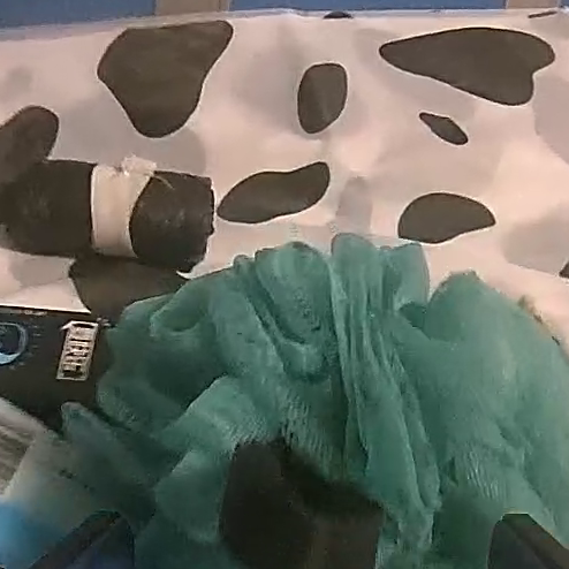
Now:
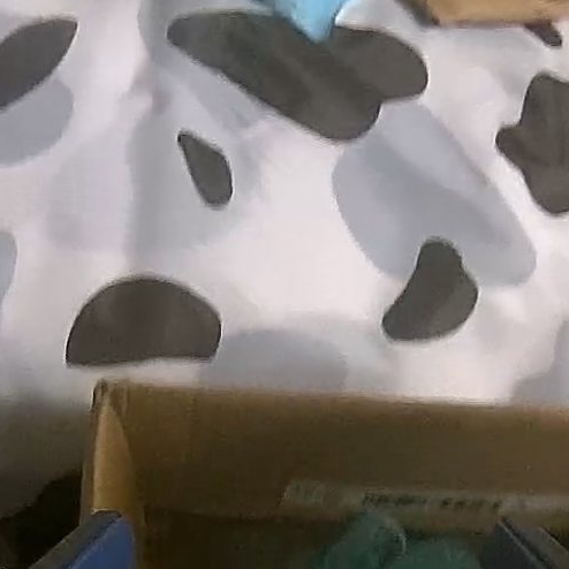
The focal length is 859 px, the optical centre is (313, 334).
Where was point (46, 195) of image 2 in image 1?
out of view
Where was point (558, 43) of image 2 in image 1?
out of view
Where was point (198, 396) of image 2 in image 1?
out of view
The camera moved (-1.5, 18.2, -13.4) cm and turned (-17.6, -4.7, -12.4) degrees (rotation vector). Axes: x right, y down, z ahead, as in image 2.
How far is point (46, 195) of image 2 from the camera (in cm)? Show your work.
Same point in image 1: out of view, so can't triangulate
Depth by eye ~ 28.0 cm
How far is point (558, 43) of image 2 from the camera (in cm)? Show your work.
Same point in image 1: out of view, so can't triangulate
Depth by eye ~ 38.0 cm
